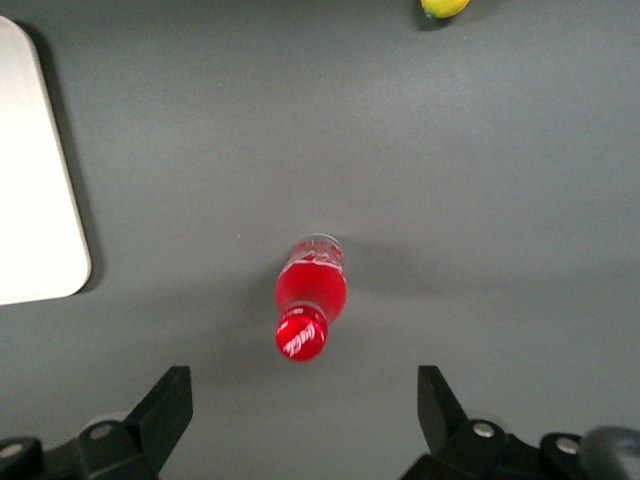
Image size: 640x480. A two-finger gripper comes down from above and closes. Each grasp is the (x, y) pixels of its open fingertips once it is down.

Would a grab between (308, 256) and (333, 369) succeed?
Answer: Yes

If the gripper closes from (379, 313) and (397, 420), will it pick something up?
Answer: No

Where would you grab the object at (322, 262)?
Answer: [[264, 311], [345, 312]]

